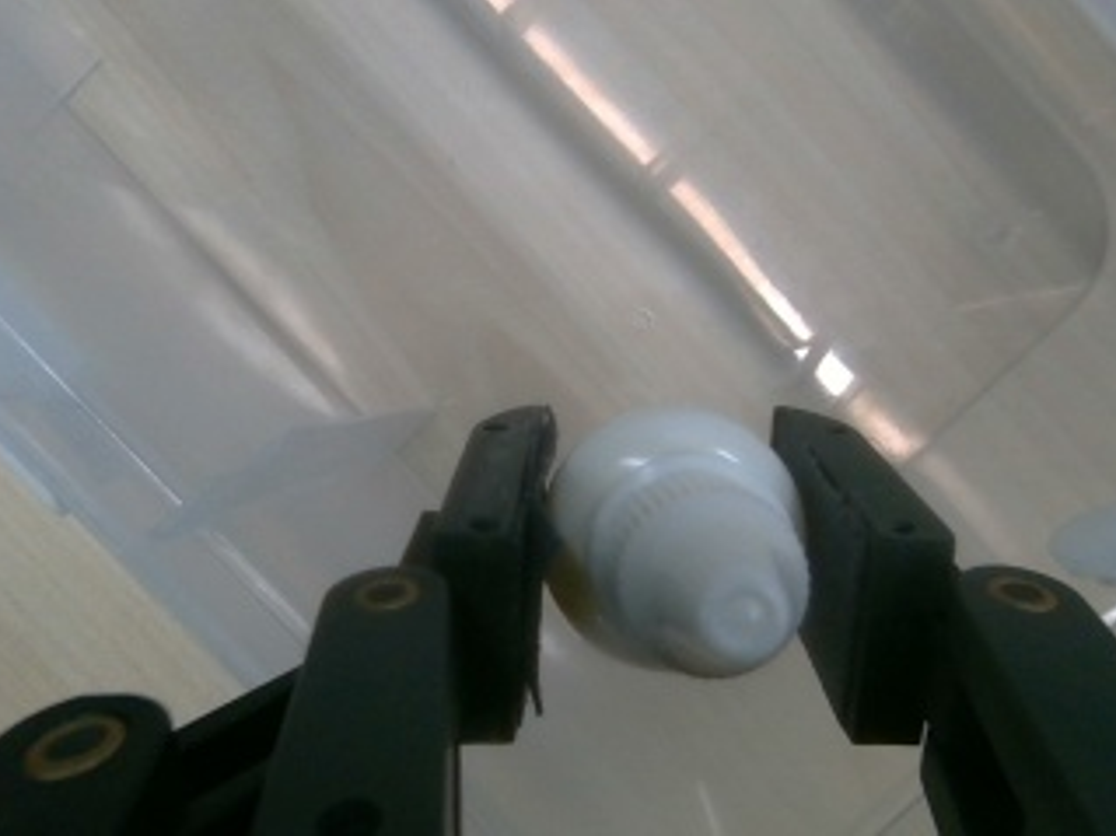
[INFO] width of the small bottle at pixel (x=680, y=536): 2.7 centimeters.
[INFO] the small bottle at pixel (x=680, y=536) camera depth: 7.5 centimeters.
